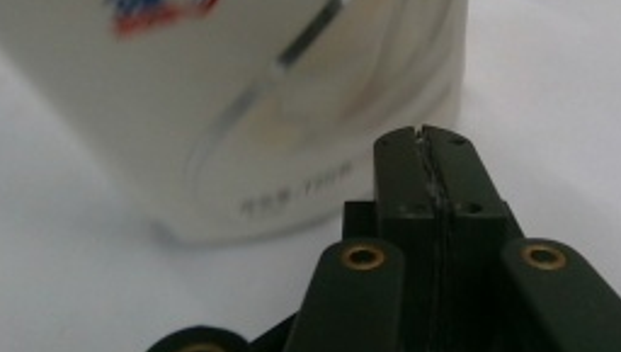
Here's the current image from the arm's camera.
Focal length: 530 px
In this picture, how far from the camera is point 49,214?
1: 6.7 in 2: 9.5 in
1
What depth does the camera see point 597,212 at?
1: 11.3 in 2: 2.6 in 3: 5.4 in
3
Measure the straight-line distance from point 610,108 to point 49,214.
1: 3.3 in 2: 6.8 in
2
what is distance of point 141,297 to the camera
1: 14.3 in 2: 3.9 in 3: 6.0 in 4: 9.2 in
3
Please determine how far apart point 35,251 and point 141,297 are.
1: 1.5 in 2: 1.0 in 3: 2.1 in 4: 0.7 in
1
Distance between point 597,212 and point 35,200 please
1: 6.6 in 2: 1.4 in 3: 3.0 in 4: 0.6 in
1
